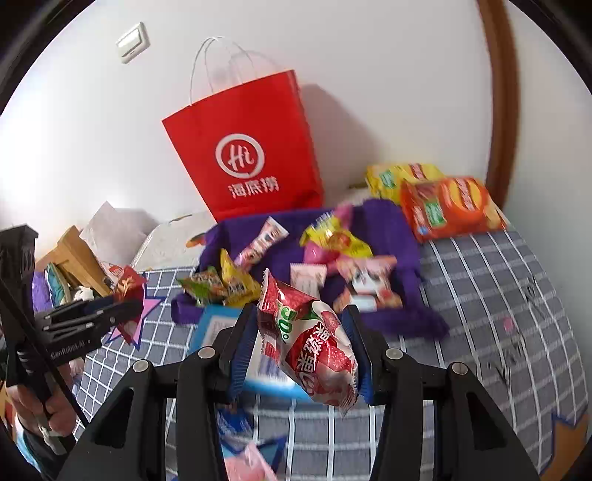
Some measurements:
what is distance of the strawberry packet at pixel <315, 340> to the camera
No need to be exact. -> 9 cm
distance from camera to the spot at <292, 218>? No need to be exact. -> 40 cm
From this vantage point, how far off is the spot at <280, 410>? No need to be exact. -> 21 cm
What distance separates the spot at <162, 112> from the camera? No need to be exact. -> 38 cm
